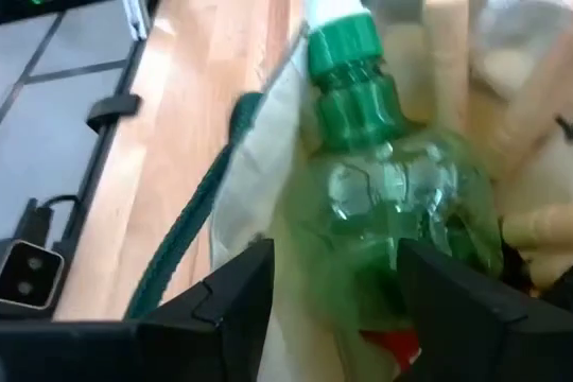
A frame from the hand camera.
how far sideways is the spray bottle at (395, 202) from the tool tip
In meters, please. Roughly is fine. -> Maybe 0.02 m to the right.
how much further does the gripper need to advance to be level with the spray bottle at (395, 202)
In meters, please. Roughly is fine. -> 0.01 m from the fingertips.
